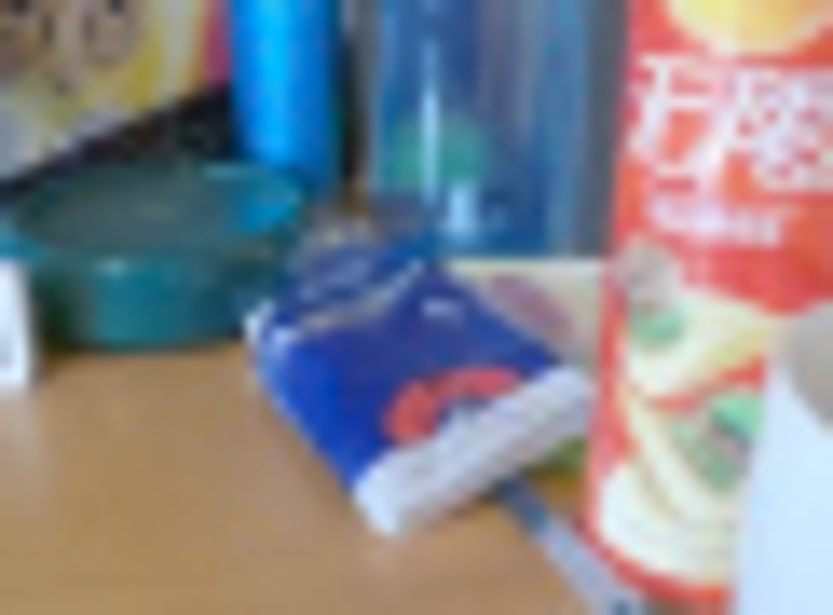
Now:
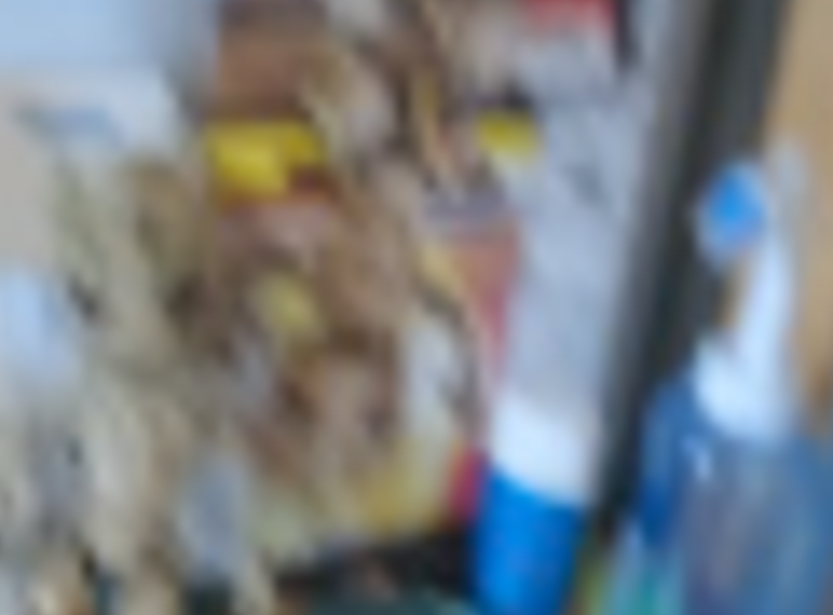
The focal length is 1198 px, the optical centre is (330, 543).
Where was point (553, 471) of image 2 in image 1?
out of view
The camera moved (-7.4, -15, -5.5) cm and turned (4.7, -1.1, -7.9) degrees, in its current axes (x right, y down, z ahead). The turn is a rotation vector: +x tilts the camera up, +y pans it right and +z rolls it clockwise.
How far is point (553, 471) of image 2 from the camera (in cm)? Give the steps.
Same point in image 1: out of view, so can't triangulate
Depth ≈ 50.2 cm
